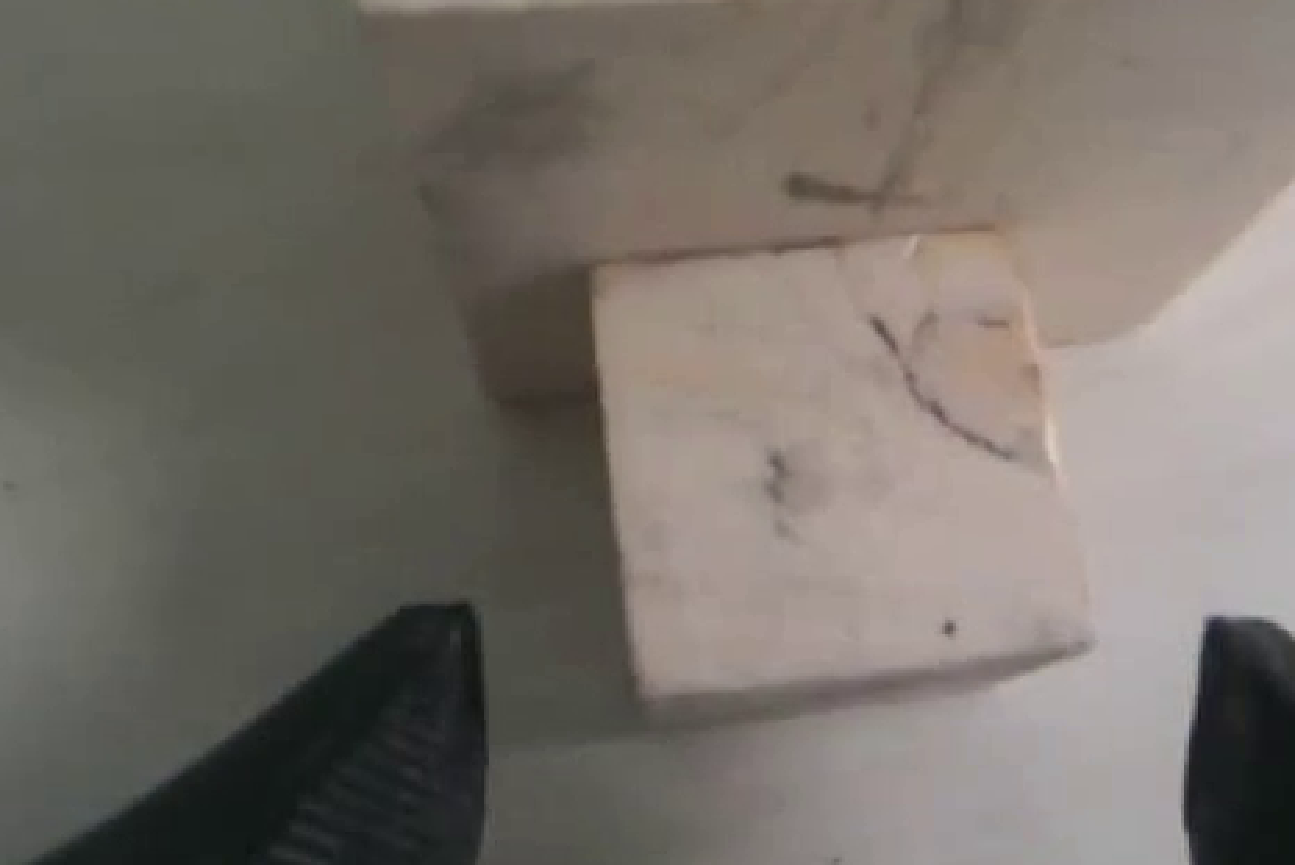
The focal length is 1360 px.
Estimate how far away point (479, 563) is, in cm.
14.9
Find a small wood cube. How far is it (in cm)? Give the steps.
Location: (848, 527)
Edges: (615, 498), (1050, 441)
Apparent size = √((1050 − 615)² + (498 − 441)²) = 439 px
Real size ≈ 3.8 cm
Depth = focal length × real size ÷ apparent size = 1360 × 3.8 ÷ 439 = 11.8 cm
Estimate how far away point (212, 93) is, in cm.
16.2
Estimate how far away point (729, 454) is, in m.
0.117
